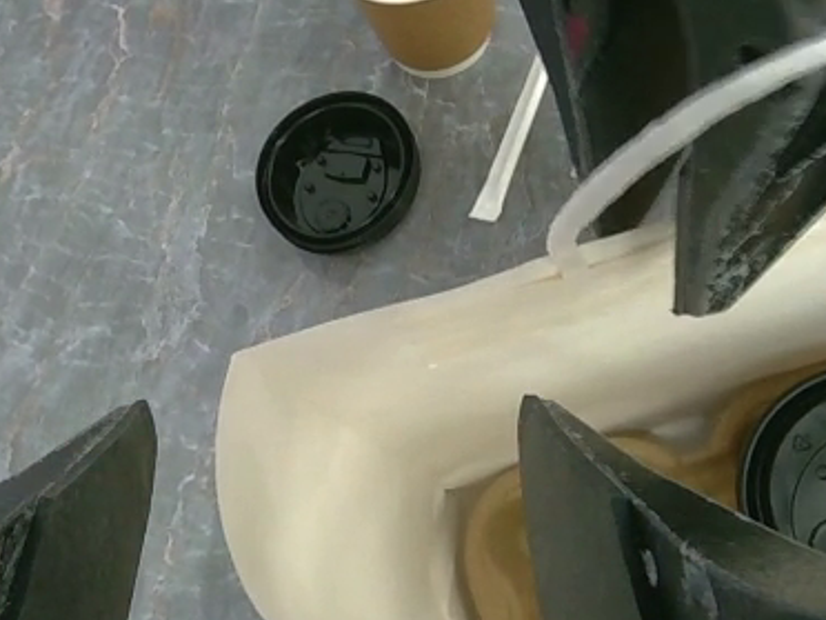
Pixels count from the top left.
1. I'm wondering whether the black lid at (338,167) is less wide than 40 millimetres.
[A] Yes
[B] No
B
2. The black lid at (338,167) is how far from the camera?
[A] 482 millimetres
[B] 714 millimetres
A
